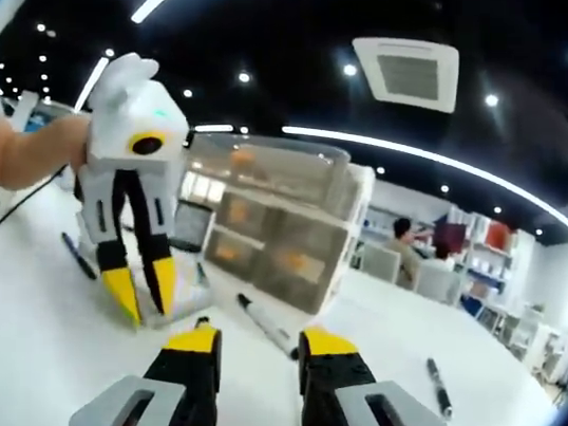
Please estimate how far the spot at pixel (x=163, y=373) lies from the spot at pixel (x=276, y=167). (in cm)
Approximately 20.7 centimeters.

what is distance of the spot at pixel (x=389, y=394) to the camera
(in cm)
Its depth is about 5.0 centimeters.

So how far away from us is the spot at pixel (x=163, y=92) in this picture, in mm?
It's roughly 127 millimeters from the lens.

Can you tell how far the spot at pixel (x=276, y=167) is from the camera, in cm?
23.0 centimeters or so.

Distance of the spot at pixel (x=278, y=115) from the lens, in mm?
I'd say 3724 millimeters.

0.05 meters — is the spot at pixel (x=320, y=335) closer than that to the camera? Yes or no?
no

